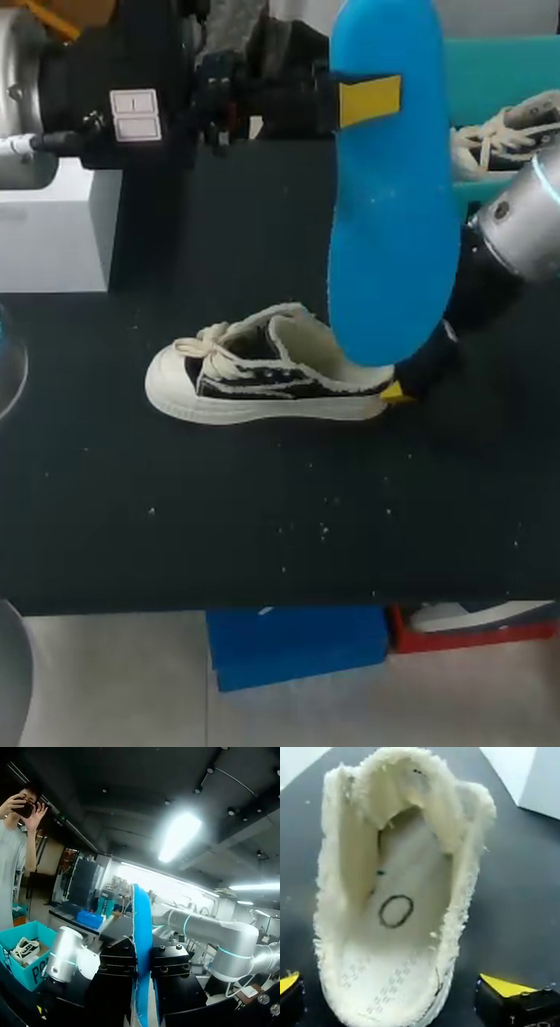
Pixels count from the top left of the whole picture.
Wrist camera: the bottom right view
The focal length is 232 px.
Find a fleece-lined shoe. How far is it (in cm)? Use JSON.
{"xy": [396, 878], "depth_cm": 18.9}
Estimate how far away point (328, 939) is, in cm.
11.2
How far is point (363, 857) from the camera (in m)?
0.16
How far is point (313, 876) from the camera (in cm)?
20.3
